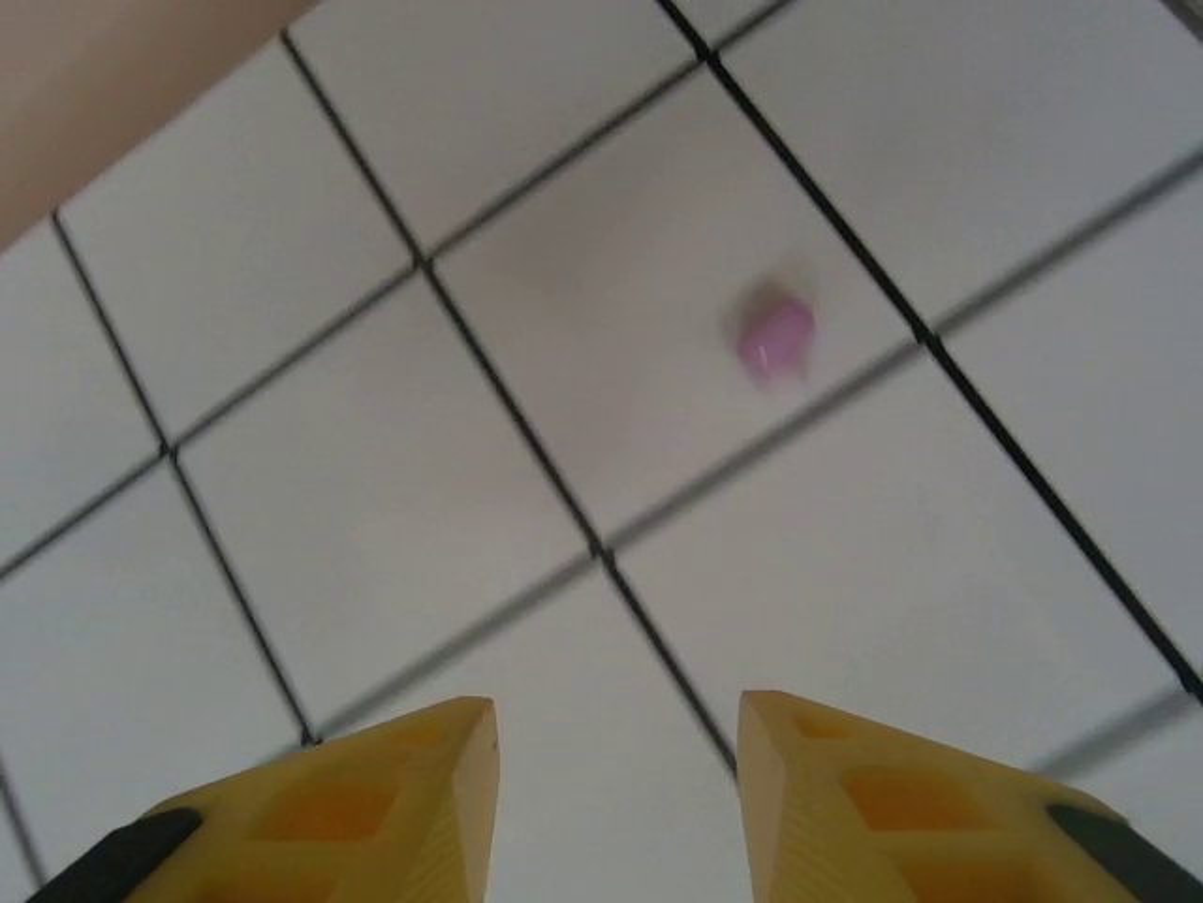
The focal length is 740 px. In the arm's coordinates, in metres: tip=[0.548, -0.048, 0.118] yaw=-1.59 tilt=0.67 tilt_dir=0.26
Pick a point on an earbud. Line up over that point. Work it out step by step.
Earbud: at (775, 335)
Where the gripper would land: (700, 658)
Offset right in the image ≈ 0.023 m
Offset up in the image ≈ 0.079 m
Image right, in the arm's axes = (cos(yaw), sin(yaw)) = (cos(-1.59), sin(-1.59)) = (-0.019, -1.000)
Image up, in the arm's axes = (-sin(yaw), cos(yaw)) = (1.000, -0.019)
Move = offset right * image right + offset up * image up = 0.023 * (-0.019, -1.000) + 0.079 * (1.000, -0.019) = (0.079, -0.025) m
Goal = tip + move = (0.548, -0.048) + (0.079, -0.025) = (0.627, -0.073) m
Length of the move = sqrt(0.079^2 + (-0.025)^2) = 0.083 m
Lined up before moving (within 0.02 m)? 0.083 >= 0.02, so no
